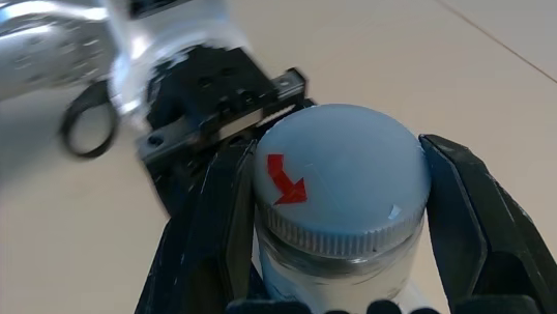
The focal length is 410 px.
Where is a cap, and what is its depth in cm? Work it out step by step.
Location: (338, 173)
Edges: (254, 181), (430, 181)
Size in pixels = 430 − 254 = 176 px
Actual size ≈ 4.8 cm
Depth = focal length × actual size ÷ size in pixels = 410 × 4.8 ÷ 176 = 11.2 cm
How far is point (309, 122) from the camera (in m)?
0.12
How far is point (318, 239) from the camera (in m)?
0.10
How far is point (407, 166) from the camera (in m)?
0.12
